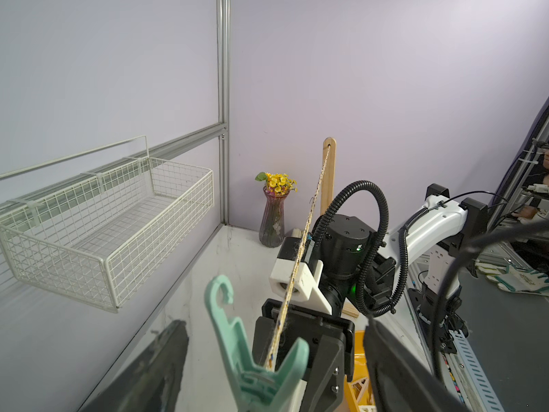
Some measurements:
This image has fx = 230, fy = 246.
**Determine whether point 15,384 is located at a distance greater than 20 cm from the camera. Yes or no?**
Yes.

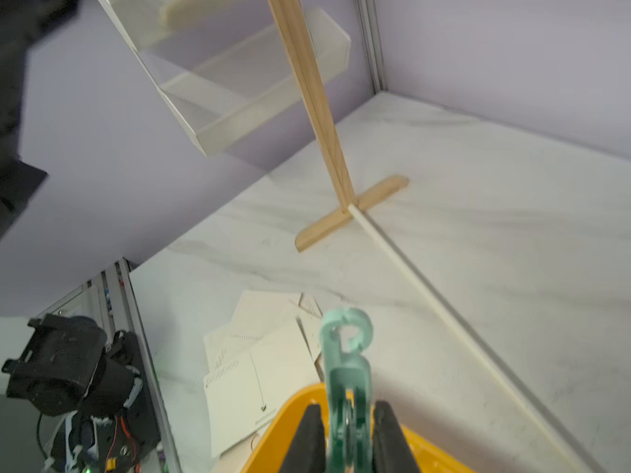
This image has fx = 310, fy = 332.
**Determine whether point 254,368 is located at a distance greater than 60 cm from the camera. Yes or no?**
No.

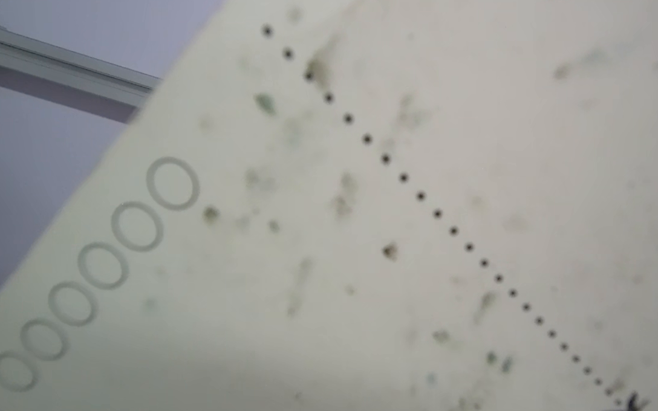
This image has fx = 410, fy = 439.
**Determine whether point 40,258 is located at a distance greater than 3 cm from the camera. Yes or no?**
Yes.

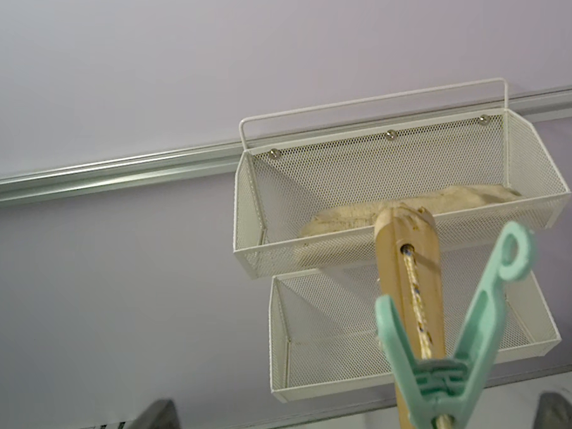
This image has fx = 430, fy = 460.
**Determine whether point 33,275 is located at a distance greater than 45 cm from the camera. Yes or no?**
Yes.

